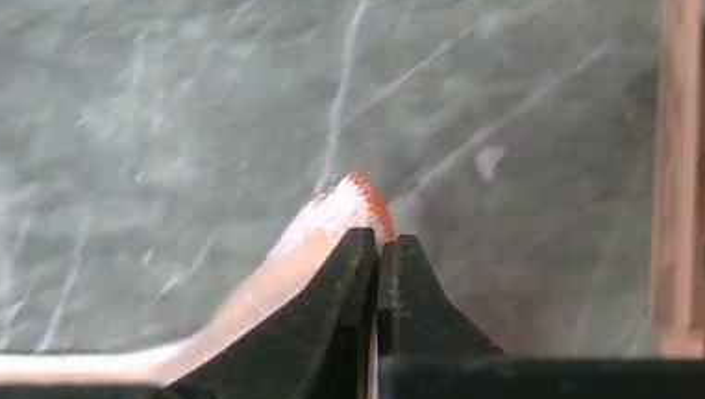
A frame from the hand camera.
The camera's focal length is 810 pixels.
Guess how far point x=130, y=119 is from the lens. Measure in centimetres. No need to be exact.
27
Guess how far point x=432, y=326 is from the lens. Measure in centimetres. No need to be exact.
10
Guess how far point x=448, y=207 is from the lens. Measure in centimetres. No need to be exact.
24
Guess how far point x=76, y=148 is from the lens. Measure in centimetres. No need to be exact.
28
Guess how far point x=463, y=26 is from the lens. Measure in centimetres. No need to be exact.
24
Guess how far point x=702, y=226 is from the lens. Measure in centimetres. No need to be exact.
20
